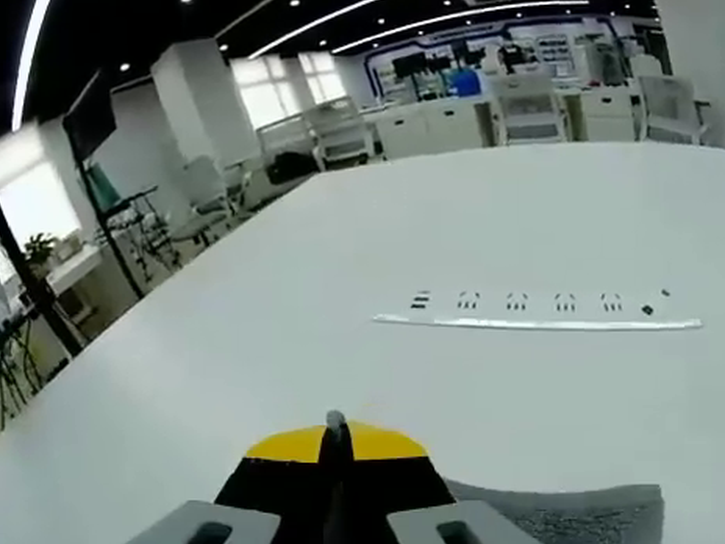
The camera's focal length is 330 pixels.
Out of the spot at pixel <258, 341> and the spot at pixel <180, 436>, which one is the farther away? -> the spot at pixel <258, 341>
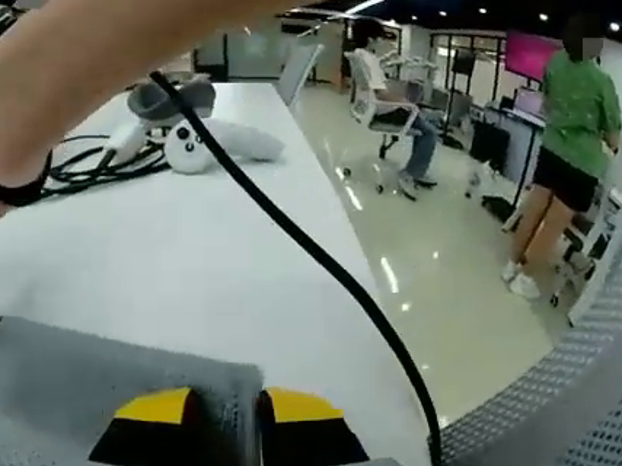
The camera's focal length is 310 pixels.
Out of the spot at pixel <433, 86> and the spot at pixel <354, 324>, which one is the farther away? -> the spot at pixel <433, 86>
